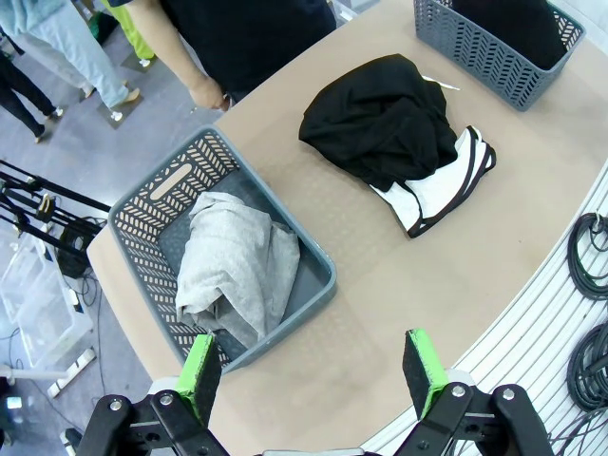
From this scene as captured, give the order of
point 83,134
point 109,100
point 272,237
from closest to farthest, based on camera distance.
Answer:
point 272,237, point 109,100, point 83,134

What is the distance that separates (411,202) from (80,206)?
6.783 feet

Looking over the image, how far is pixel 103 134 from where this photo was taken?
1.978 meters

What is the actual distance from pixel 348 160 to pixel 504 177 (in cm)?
26.4

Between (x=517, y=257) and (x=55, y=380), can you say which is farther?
(x=55, y=380)

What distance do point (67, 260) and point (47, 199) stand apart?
874 millimetres

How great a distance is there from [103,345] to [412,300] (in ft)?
5.502

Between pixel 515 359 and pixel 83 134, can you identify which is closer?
pixel 515 359

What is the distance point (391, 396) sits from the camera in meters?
0.438

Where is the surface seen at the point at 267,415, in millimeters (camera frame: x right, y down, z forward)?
(-55, 282, 464)

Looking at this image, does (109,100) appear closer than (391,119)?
No

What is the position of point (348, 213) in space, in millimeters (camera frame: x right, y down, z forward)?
(69, -24, 531)

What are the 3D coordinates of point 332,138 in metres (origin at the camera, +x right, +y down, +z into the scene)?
(0.043, -0.139, 0.513)

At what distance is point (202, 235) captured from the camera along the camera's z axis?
1.513 feet

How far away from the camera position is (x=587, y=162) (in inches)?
18.26

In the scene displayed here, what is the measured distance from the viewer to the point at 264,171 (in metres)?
0.583

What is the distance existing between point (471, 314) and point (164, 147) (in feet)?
5.884

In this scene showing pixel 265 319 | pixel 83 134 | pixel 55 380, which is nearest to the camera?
pixel 265 319

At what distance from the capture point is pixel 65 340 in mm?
1446

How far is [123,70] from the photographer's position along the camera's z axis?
2147 mm

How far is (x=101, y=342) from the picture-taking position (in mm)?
1522

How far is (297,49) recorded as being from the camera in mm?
746

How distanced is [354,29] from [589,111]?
528mm
